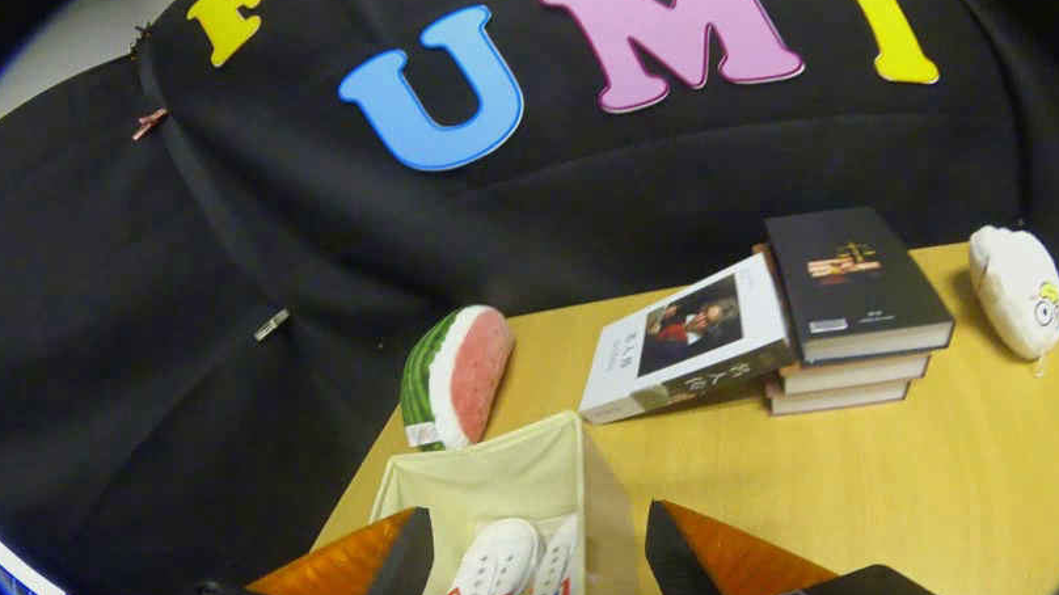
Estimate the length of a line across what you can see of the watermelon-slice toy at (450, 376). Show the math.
True span ≈ 14.4 cm
Endpoints: (407, 362), (497, 392)
Span in pixels = √((497 - 407)² + (392 - 362)²) = 95 px
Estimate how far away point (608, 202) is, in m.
0.723
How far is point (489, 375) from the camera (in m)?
0.643
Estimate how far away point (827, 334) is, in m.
0.338
